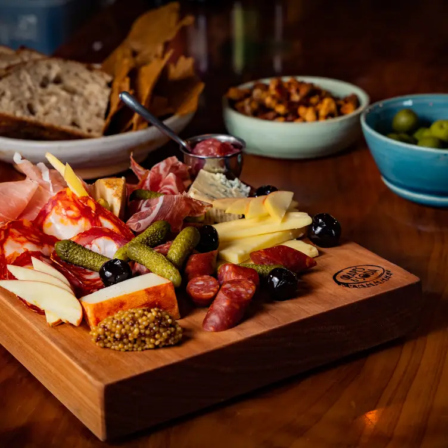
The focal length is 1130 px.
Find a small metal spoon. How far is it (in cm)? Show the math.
Location: (152, 118)
Edge pixels: (120, 93), (190, 150)
Size in the image = √((190 - 120)² + (150 - 93)²) = 90 px
Physical size ≈ 7.7 cm
Depth = focal length · physical size / size in the image = 1130 · 7.7 / 90 = 96.7 cm
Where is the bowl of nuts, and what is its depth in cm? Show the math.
Location: (295, 115)
Edge pixels: (224, 117), (360, 114)
Size in the image = √((360 - 224)² + (117 - 114)²) = 136 px
Physical size ≈ 12.7 cm
Depth = focal length · physical size / size in the image = 1130 · 12.7 / 136 = 105.5 cm
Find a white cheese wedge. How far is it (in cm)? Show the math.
Location: (130, 298)
Edge pixels: (83, 306), (173, 291)
Size in the image = √((173 - 83)² + (306 - 291)²) = 91 px
Physical size ≈ 5.7 cm
Depth = focal length · physical size / size in the image = 1130 · 5.7 / 91 = 70.8 cm
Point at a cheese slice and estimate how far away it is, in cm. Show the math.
Location: (261, 226)
Edge pixels: (218, 232), (311, 218)
Size in the image = √((311 - 218)² + (232 - 218)²) = 94 px
Physical size ≈ 6.6 cm
Depth = focal length · physical size / size in the image = 1130 · 6.6 / 94 = 79.3 cm
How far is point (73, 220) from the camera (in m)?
0.768
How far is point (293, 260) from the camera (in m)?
0.750
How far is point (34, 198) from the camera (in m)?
0.803
